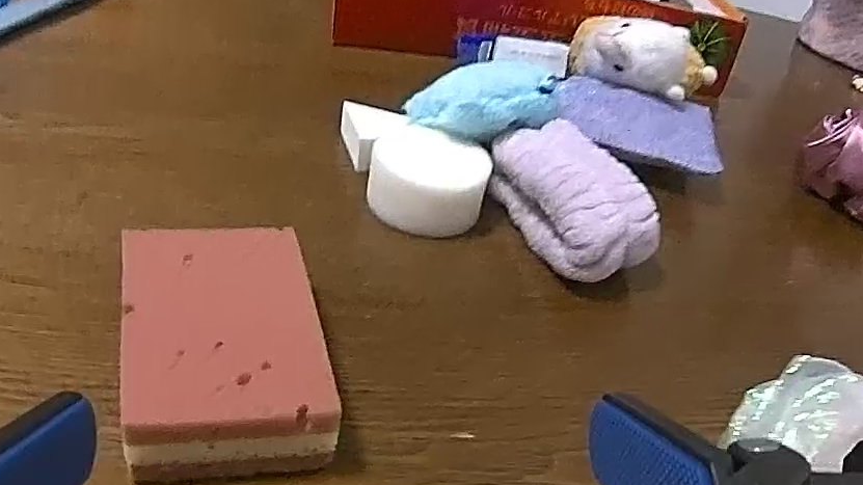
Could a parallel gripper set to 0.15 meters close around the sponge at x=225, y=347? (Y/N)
Y

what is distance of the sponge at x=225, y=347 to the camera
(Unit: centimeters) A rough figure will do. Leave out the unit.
26

